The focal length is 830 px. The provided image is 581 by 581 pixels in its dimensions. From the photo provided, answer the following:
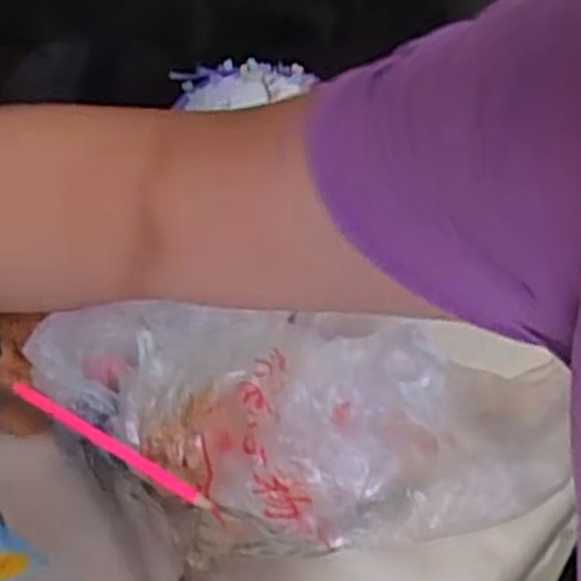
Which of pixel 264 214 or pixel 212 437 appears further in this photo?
pixel 212 437

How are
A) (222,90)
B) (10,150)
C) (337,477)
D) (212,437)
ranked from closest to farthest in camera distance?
(10,150), (337,477), (212,437), (222,90)

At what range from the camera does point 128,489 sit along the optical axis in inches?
17.89

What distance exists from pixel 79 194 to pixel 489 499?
25.6cm

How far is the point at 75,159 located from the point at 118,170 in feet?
0.055

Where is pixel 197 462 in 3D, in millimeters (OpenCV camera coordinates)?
(-53, 99, 468)

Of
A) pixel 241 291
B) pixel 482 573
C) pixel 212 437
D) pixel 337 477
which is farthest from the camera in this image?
pixel 482 573

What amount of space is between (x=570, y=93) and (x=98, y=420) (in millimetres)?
355

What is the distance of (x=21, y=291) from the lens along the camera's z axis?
12.47 inches

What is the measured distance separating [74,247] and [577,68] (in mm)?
189

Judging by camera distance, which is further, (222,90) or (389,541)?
(222,90)

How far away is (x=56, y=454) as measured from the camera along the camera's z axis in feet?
2.071

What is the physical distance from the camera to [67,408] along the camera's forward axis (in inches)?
19.46

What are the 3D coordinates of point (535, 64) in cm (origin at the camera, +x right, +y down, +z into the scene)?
(6.4, -5.9, 22.5)

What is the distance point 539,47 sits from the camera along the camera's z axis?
0.742 feet

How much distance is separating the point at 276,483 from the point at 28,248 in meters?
0.180

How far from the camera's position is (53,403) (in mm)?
499

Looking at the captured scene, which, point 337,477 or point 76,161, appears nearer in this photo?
point 76,161

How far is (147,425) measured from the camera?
1.561 feet

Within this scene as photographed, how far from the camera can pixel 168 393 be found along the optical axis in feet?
1.606

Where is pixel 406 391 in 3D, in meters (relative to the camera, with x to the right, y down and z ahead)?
(0.061, 0.054, 0.444)

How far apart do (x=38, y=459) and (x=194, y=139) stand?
0.384m

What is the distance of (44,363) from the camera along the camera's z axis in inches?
20.07
